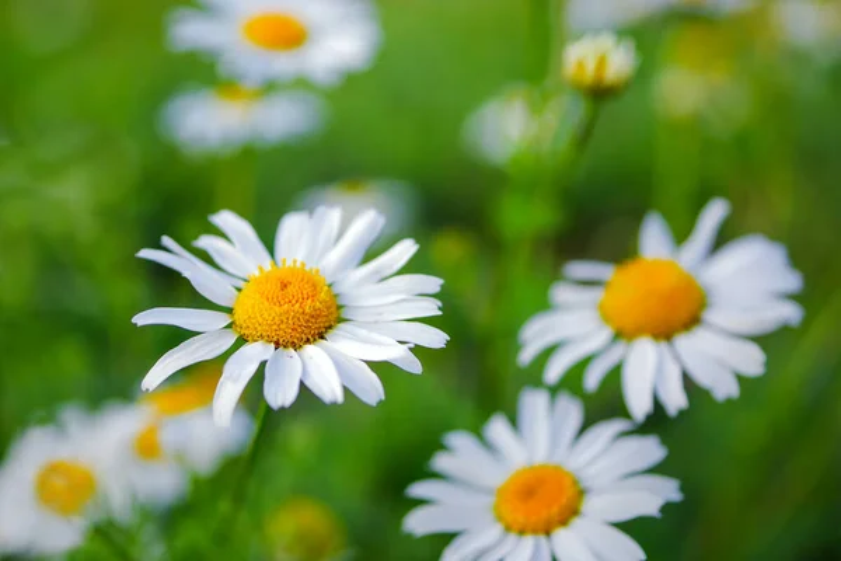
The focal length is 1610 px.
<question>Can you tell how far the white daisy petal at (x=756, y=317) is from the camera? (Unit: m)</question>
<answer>0.224m</answer>
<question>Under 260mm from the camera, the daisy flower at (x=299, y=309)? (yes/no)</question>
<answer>yes</answer>
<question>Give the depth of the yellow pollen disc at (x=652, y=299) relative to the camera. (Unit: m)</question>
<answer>0.227m</answer>
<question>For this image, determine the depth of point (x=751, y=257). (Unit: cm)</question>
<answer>23.4cm</answer>
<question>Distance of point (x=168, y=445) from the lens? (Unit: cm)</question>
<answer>26.3cm</answer>
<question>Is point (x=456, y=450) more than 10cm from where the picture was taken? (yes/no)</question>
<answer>yes</answer>
